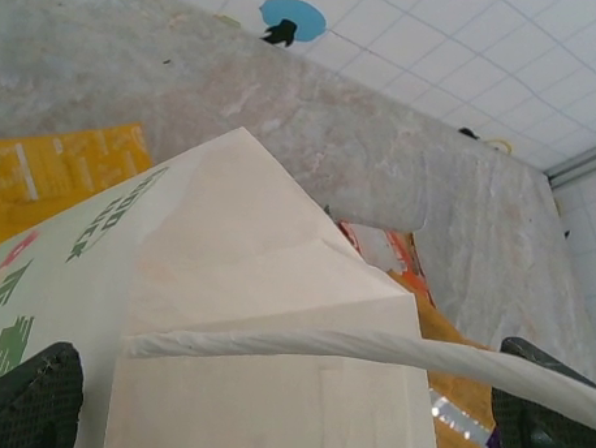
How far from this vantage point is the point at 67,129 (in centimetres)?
42.5

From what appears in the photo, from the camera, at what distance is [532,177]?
0.91 meters

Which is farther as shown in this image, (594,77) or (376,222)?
(594,77)

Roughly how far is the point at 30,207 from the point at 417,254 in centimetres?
43.9

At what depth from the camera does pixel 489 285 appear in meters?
0.70

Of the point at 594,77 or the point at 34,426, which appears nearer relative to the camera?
the point at 34,426

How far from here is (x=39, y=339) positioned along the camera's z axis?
12.9 centimetres

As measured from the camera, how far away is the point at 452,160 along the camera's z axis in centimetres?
76.9

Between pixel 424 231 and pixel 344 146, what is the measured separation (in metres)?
0.15

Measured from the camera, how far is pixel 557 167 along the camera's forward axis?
0.97 metres

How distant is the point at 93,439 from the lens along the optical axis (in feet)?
0.31

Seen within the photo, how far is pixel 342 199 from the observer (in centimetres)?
59.5

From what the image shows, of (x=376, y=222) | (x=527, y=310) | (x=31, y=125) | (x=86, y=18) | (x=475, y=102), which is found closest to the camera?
(x=31, y=125)

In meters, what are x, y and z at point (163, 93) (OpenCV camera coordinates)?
(-0.135, -0.131, 0.499)

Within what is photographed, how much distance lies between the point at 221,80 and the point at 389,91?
0.31 m

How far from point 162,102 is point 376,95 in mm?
339

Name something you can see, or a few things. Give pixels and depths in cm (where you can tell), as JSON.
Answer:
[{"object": "yellow-orange packet", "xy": [61, 169], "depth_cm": 38.2}, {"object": "white handle cord", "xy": [296, 348]}]

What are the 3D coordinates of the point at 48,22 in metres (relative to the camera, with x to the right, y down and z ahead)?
(-0.231, -0.186, 0.452)
